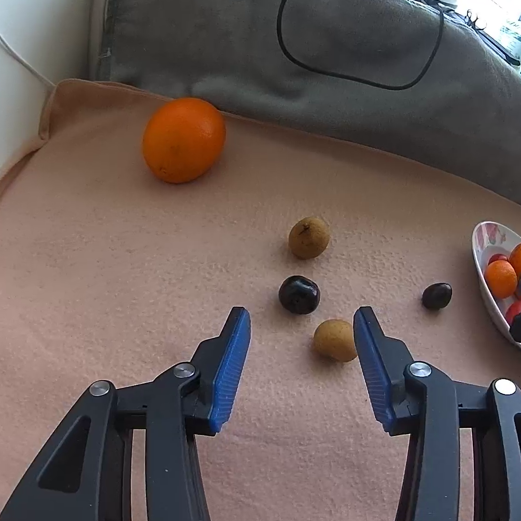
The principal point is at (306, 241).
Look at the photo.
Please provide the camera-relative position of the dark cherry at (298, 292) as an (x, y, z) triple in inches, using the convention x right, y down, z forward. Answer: [-0.1, 1.2, 6.6]
